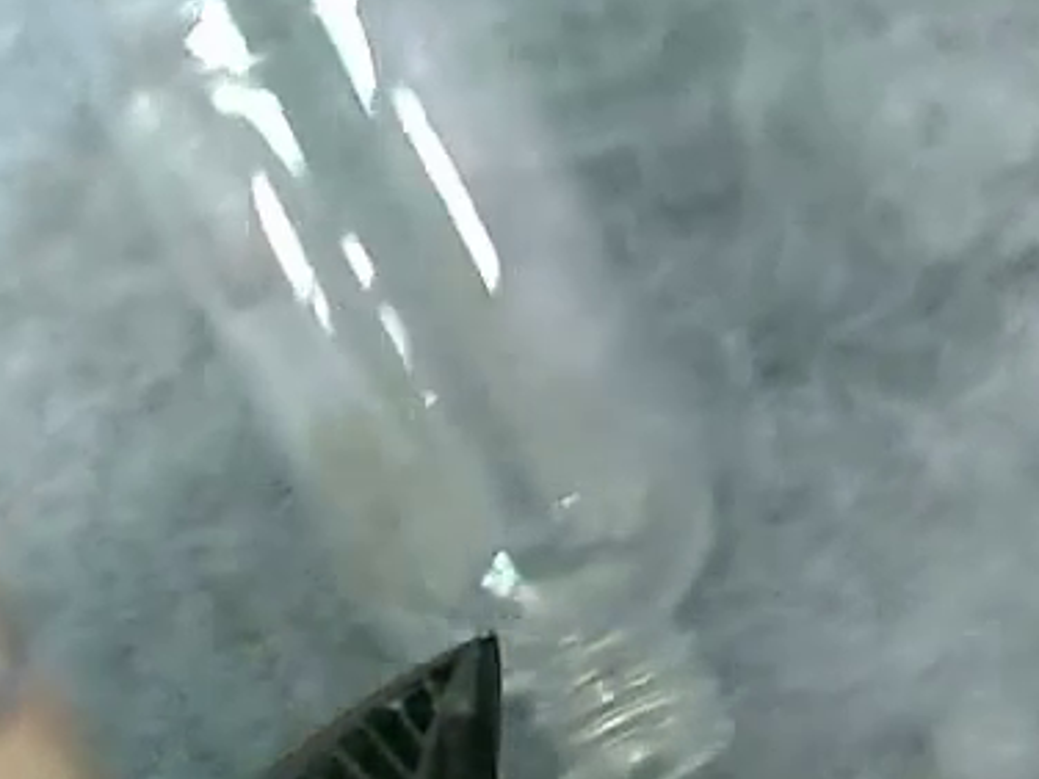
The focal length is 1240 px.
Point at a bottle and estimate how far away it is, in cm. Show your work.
Pixel: (396, 277)
Endpoints: (243, 380), (578, 210)
Span in the image = √((578 - 243)² + (380 - 210)²) = 376 px
True span ≈ 4.7 cm
Depth = focal length · true span / span in the image = 1240 · 4.7 / 376 = 15.5 cm
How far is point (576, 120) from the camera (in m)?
0.16
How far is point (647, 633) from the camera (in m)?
0.15
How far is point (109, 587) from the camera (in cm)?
15.4
